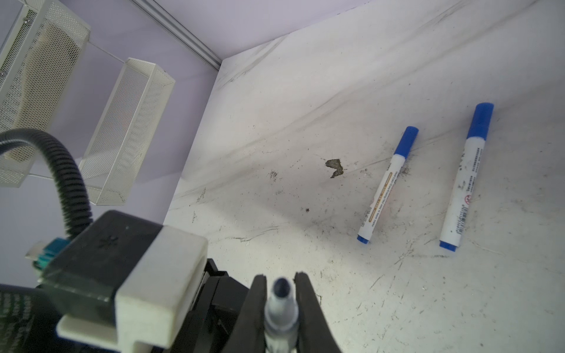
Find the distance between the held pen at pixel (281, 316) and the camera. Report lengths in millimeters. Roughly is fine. 66 millimeters
